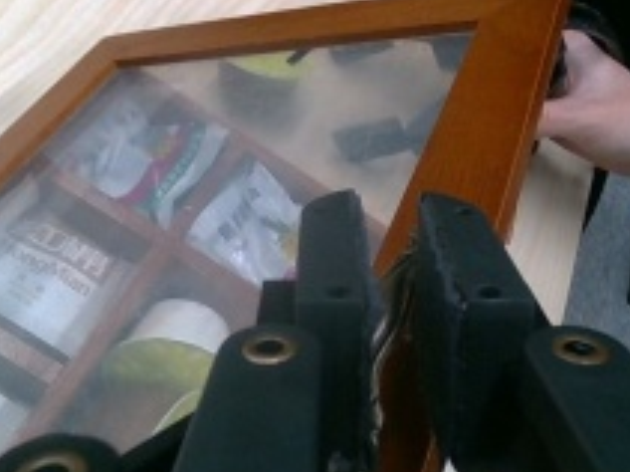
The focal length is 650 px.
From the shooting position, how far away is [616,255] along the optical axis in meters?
1.528

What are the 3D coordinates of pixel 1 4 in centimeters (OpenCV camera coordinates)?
(-16.5, -12.2, 33.7)

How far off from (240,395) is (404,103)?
0.155 metres

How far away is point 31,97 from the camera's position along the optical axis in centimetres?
32.0

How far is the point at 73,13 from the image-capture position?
0.353 meters

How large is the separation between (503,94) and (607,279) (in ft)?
4.734

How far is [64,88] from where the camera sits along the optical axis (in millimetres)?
277

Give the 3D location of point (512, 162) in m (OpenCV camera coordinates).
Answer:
(0.048, -0.018, 0.157)

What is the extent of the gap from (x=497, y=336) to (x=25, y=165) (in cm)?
22.2

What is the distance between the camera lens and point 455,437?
0.273 ft

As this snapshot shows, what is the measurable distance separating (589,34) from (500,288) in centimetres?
34.6

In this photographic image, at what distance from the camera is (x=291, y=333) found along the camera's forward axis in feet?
0.249

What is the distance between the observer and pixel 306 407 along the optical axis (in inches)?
2.53

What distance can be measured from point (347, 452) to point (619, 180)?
5.836 feet

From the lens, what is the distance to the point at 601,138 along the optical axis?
0.372m

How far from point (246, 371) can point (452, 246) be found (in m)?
0.036

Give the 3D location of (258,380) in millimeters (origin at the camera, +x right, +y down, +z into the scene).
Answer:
(-6, 15, 68)

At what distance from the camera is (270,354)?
75 mm
